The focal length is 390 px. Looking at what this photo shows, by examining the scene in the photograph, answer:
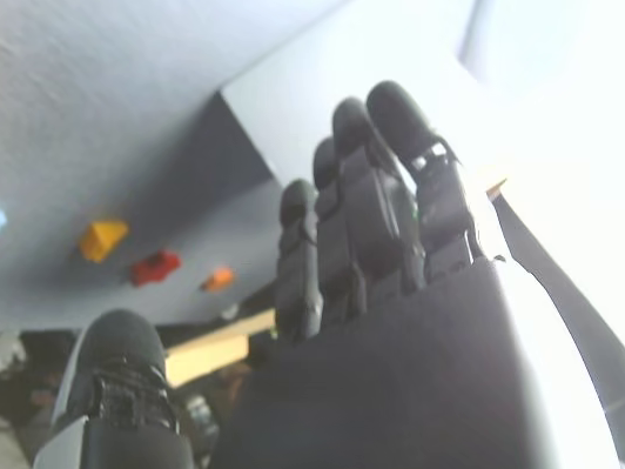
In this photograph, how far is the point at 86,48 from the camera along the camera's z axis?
0.697 feet

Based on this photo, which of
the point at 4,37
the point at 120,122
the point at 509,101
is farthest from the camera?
the point at 509,101

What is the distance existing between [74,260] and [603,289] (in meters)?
0.654

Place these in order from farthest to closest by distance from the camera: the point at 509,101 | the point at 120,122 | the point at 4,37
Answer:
the point at 509,101
the point at 120,122
the point at 4,37

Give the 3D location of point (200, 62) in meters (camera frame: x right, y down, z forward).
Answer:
(-0.074, -0.112, 0.262)

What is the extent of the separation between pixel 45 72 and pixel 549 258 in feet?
2.041

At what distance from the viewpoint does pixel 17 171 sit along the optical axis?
0.832ft

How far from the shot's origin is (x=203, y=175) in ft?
1.235

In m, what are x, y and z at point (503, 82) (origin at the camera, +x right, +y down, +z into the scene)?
(0.214, -0.170, 0.443)

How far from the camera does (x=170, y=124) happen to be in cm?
29.5

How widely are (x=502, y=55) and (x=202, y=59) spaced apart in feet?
1.063

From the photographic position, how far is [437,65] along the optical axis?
263mm

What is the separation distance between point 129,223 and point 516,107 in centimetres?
44.0

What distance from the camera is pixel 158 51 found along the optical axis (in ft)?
0.780

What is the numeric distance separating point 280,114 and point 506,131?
0.147m

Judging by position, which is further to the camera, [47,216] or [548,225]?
[548,225]

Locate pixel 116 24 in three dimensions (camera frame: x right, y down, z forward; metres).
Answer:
(-0.103, -0.111, 0.210)

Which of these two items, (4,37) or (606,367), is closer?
(4,37)

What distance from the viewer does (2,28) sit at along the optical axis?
0.594 ft

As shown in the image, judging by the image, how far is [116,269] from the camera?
17.51 inches

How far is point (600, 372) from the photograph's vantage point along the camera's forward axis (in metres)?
0.531

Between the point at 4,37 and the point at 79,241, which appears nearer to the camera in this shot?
the point at 4,37

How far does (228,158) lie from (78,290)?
0.239 meters
